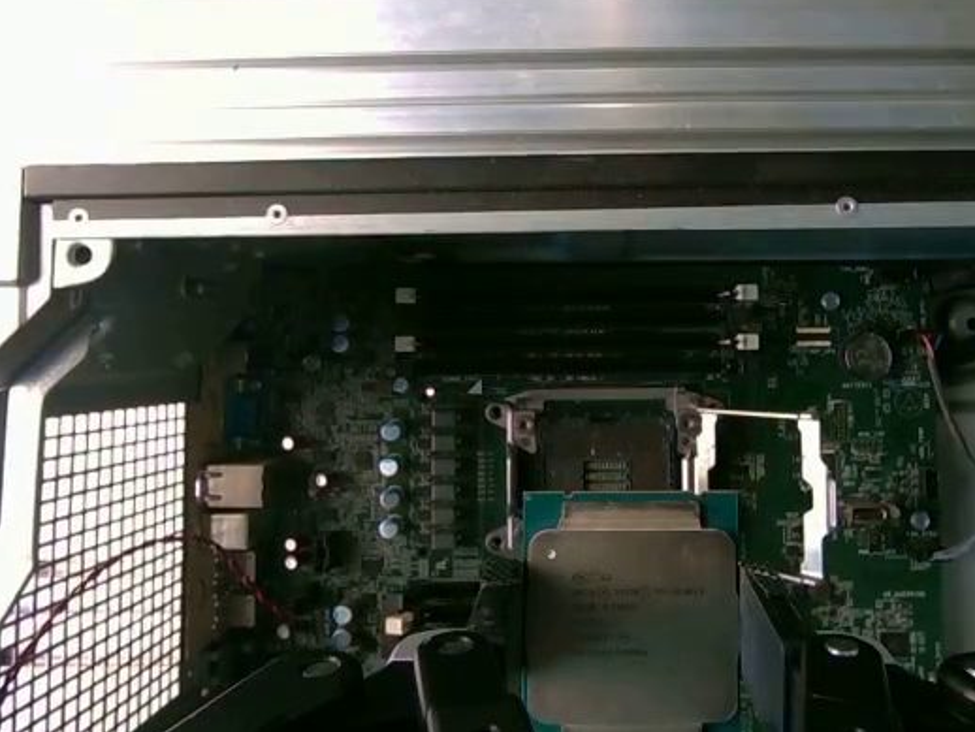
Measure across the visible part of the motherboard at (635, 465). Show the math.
True size ≈ 29.5 cm
Endpoints: (231, 460), (935, 470)
Size in the image = √((935 − 231)² + (470 − 460)²) = 704 px
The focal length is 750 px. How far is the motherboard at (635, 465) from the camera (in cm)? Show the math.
Depth = focal length × true size ÷ size in the image = 750 × 29.5 ÷ 704 = 31.4 cm
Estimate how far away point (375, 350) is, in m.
0.33
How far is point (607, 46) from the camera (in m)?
0.35
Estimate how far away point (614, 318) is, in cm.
32.4
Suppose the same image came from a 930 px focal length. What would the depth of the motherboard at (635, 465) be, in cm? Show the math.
Depth = focal length × true size ÷ size in the image = 930 × 29.5 ÷ 704 = 39.0 cm
